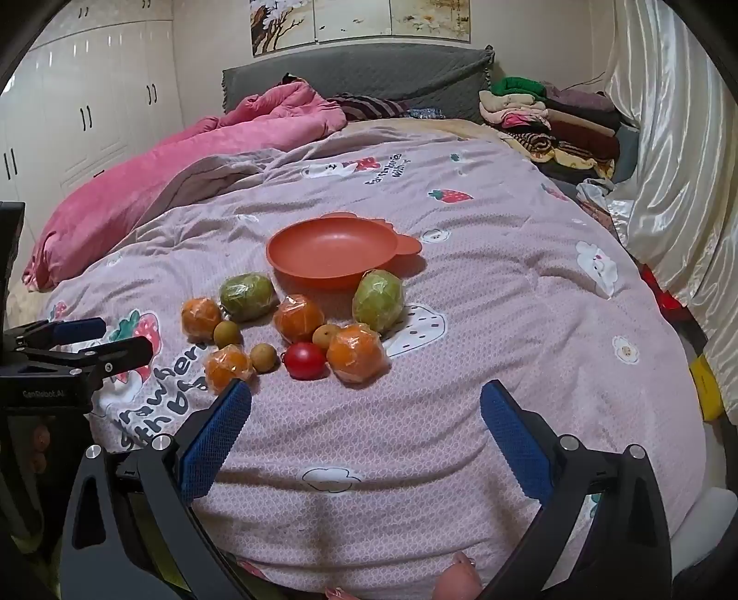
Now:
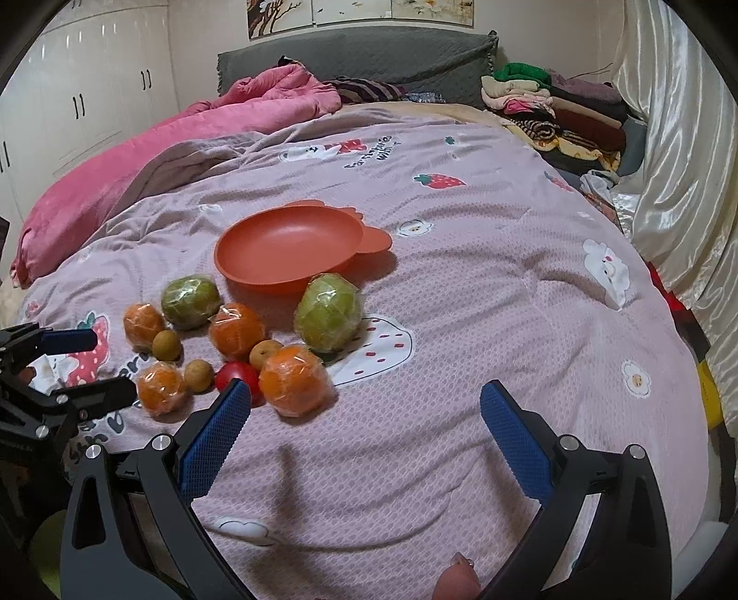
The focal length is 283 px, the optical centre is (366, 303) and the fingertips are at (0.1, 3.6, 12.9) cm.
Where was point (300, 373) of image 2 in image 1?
[367, 343]
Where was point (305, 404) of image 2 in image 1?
[368, 369]
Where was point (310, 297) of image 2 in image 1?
[366, 287]
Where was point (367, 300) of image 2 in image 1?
[406, 292]
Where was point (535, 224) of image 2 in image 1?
[535, 230]
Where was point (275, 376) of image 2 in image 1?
[345, 346]
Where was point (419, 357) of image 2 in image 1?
[451, 333]
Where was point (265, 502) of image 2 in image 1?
[340, 451]
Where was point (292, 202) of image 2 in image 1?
[327, 214]
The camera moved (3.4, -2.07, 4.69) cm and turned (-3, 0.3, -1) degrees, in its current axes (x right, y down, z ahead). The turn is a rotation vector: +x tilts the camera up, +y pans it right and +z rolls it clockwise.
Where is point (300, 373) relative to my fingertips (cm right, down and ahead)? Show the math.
Same point in image 1: (367, 343)
Lens distortion: small
Without the rotation = (367, 343) rotated by (3, -0.3, 1) degrees = (365, 328)
Shift in x = 365 - 300 = 65 px
Pixels from centre = 365 - 366 = -1 px
Depth = (focal length · move right - pixels from centre · move ahead) / shift = (283 · 3.4 - (-1) · 4.69) / 65 = (962.2 - (-4.69)) / 65 = 966.89 / 65 = 14.9 cm
Right of the camera ≈ -3.6 cm
Down from the camera ≈ 3.8 cm
From the fingertips = (right, down, depth) - fingertips = (-3.6, 3.8, 14.9) - (0.1, 3.6, 12.9) = (-3.7, 0.2, 2.0) cm
Would the fingertips close on that exact spot? no
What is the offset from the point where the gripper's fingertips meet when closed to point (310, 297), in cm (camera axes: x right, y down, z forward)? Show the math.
Same point in image 1: (366, 287)
Lens distortion: small
Without the rotation = (366, 287) rotated by (3, -0.3, 1) degrees = (365, 272)
Shift in x = 365 - 310 = 55 px
Pixels from centre = 365 - 366 = -1 px
Depth = (focal length · move right - pixels from centre · move ahead) / shift = (283 · 3.4 - (-1) · 4.69) / 55 = (962.2 - (-4.69)) / 55 = 966.89 / 55 = 17.6 cm
Right of the camera = (x - centre x) · depth / focal length = (310 - 366) · 17.6 / 283 = -3.5 cm
Down from the camera = (y - centre y) · depth / focal length = (297 - 303) · 17.6 / 283 = -0.4 cm
From the fingertips = (right, down, depth) - fingertips = (-3.5, -0.4, 17.6) - (0.1, 3.6, 12.9) = (-3.6, -4.0, 4.7) cm
Would the fingertips close on that exact spot? no
